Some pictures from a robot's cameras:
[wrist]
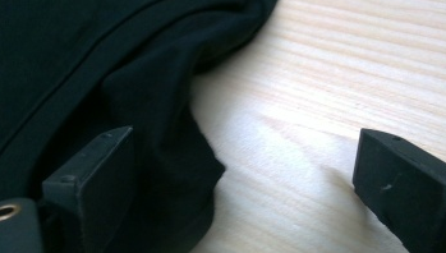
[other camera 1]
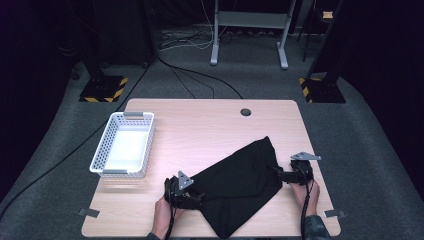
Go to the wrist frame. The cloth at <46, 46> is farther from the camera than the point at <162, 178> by 5.3 centimetres.
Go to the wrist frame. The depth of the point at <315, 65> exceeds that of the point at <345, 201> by 3.0 centimetres.
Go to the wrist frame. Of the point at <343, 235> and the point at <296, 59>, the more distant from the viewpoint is the point at <296, 59>.
